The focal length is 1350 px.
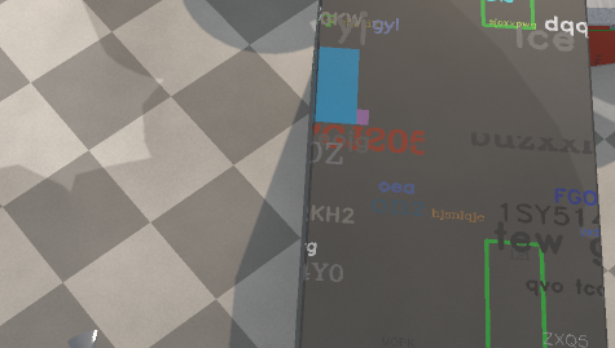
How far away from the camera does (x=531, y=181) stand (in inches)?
16.19

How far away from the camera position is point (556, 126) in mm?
421

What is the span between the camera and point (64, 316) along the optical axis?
1.471 ft

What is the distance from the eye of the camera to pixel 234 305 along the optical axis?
454mm

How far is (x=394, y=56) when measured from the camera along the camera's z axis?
1.415ft

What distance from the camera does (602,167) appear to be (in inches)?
19.20

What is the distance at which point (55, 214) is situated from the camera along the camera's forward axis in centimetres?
46.7

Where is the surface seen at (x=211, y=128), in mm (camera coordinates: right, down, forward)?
(-34, -16, 487)

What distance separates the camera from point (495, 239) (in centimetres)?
40.1

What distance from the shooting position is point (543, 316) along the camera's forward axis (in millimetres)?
390
